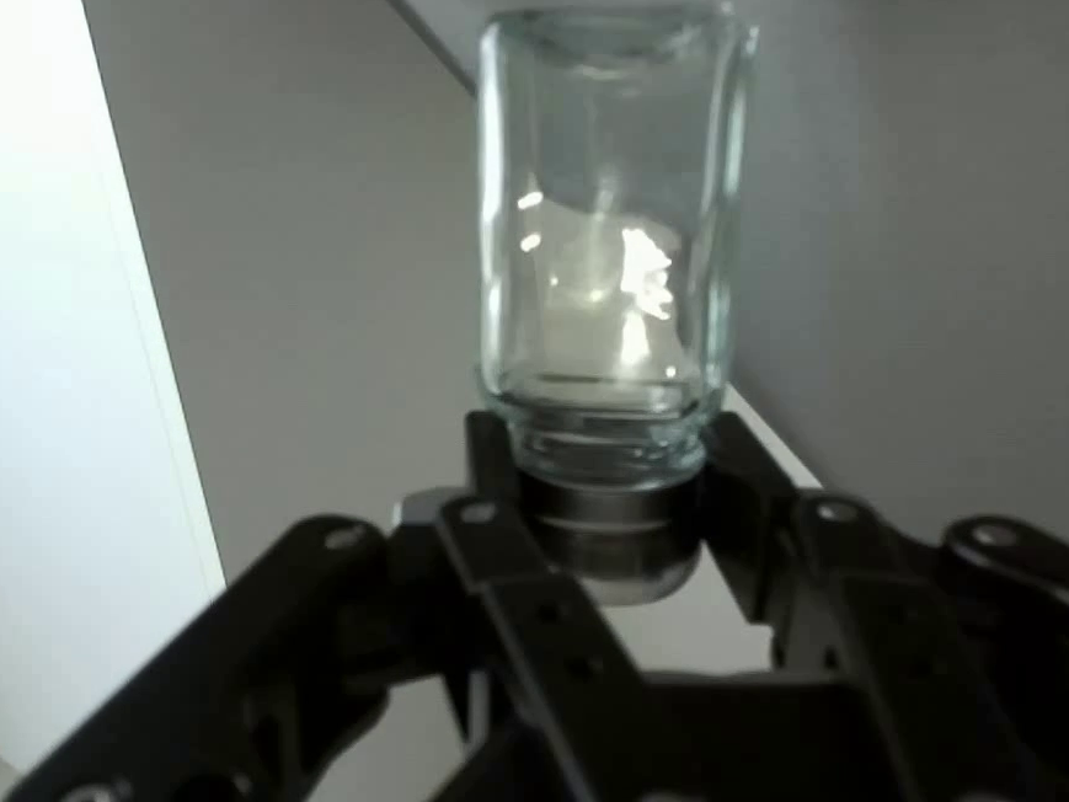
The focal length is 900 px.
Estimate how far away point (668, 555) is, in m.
0.146
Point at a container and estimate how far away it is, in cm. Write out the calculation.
Location: (618, 210)
Edges: (480, 295), (729, 307)
Size in the image = sqrt((729 - 480)**2 + (307 - 295)**2) = 249 px
Actual size ~ 4.1 cm
Depth = focal length * actual size / size in the image = 900 * 4.1 / 249 = 14.8 cm
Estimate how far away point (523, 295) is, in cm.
14.9
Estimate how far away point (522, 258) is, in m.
0.148
